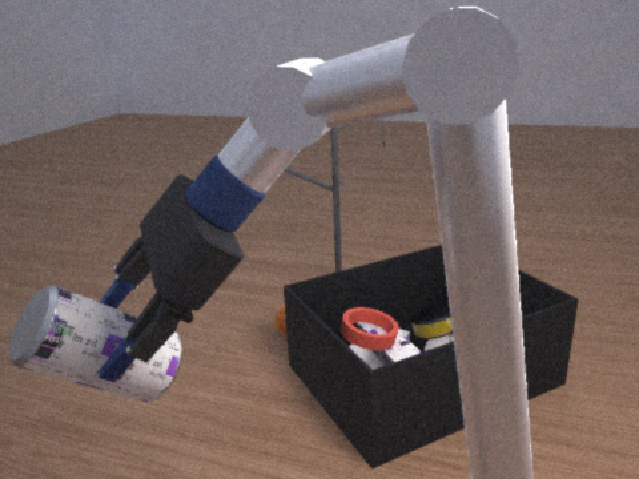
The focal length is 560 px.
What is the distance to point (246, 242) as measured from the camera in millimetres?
1643

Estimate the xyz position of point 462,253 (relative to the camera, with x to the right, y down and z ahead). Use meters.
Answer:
(0.087, 0.009, 0.339)

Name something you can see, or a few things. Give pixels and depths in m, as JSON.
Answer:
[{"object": "can", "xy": [433, 322], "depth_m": 0.987}]

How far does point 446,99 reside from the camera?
29.6 cm

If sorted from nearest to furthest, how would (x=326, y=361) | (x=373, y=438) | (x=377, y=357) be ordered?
(x=373, y=438) → (x=326, y=361) → (x=377, y=357)

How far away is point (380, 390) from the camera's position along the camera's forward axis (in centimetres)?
76.9

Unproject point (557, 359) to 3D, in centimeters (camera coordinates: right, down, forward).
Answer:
(40.3, 20.5, 94.0)

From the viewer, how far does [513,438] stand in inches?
15.01

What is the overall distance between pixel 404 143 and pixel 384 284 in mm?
1788

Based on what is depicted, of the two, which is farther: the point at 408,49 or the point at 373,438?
the point at 373,438

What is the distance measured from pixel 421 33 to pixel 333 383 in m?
0.682

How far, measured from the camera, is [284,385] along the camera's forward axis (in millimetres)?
1009

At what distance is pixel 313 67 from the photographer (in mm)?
386

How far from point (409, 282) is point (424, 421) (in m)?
0.350

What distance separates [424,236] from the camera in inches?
64.38

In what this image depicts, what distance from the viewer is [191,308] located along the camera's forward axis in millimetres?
416

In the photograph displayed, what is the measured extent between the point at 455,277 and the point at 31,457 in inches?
31.79
